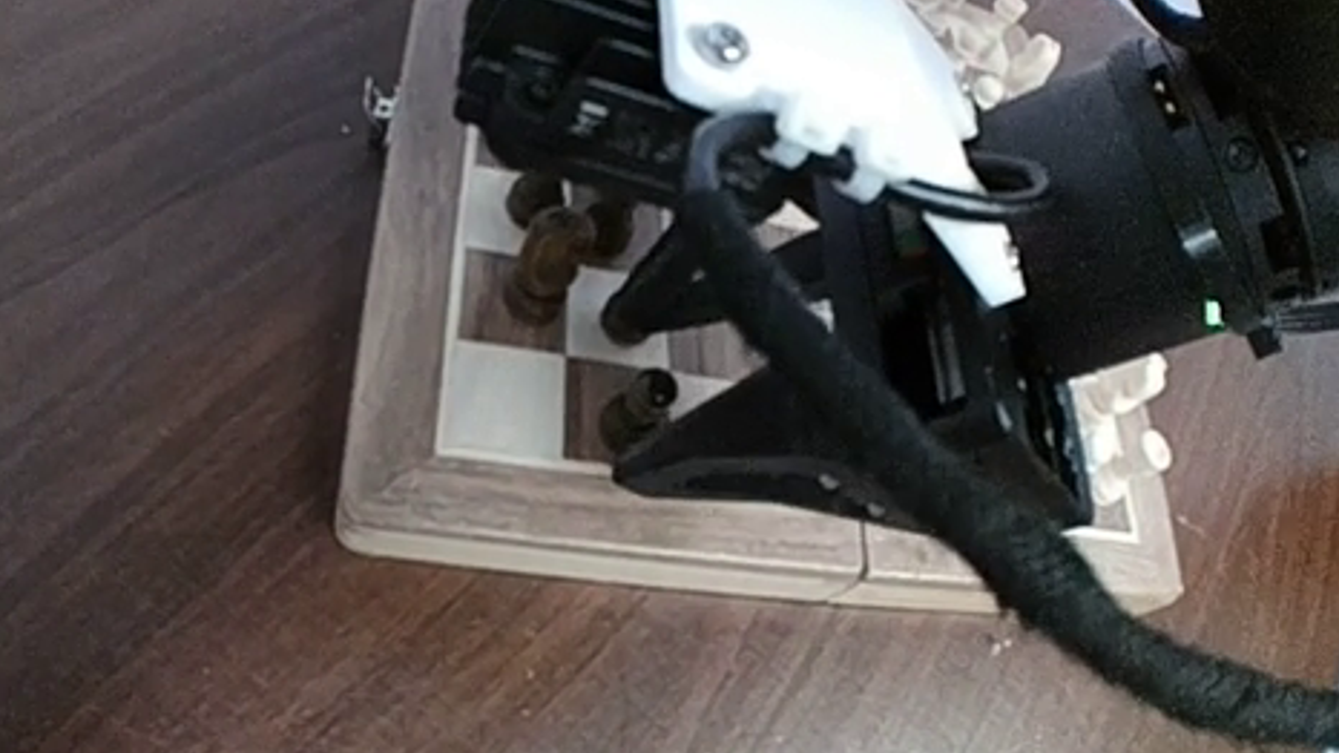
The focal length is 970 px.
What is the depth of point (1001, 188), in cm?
15.7
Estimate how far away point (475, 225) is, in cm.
27.5
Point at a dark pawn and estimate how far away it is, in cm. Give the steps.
Position in the image: (636, 403)
Opposite edges: (605, 444), (672, 377)
Size in pixels = sqrt((672 - 605)^2 + (444 - 377)^2) = 95 px
Actual size ≈ 2.6 cm
Depth = focal length * actual size / size in pixels = 970 * 2.6 / 95 = 26.5 cm
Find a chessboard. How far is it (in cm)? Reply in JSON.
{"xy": [475, 452], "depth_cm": 24.5}
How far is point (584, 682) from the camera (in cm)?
25.3
